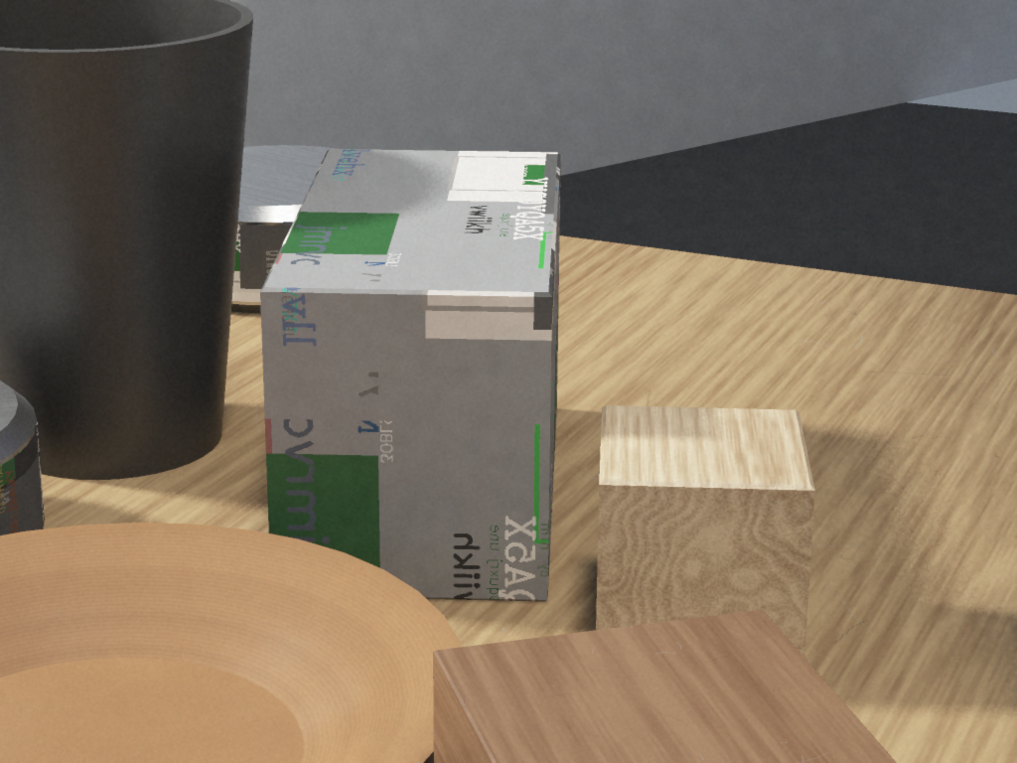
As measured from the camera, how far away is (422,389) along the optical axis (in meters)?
0.470

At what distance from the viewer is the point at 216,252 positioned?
1.788 ft

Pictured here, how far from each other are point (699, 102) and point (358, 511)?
4.223 m

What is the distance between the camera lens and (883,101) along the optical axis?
5023 millimetres

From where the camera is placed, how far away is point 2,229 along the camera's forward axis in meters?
0.525

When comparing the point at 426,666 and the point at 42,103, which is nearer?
the point at 426,666

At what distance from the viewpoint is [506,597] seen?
0.486m

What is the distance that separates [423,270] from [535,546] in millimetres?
67

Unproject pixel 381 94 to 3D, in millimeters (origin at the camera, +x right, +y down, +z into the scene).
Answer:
(-240, -544, 4076)

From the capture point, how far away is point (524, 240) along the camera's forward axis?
497 millimetres

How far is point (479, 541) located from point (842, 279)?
270 millimetres

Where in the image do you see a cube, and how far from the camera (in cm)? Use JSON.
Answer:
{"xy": [703, 516], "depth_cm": 44.2}

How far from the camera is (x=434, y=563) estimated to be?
48.4 centimetres

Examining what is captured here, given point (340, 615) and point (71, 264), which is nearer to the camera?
point (340, 615)

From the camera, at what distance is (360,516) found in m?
0.481

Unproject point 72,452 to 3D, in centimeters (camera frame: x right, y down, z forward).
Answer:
(-11.1, 1.8, 54.8)

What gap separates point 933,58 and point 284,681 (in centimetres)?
484.6
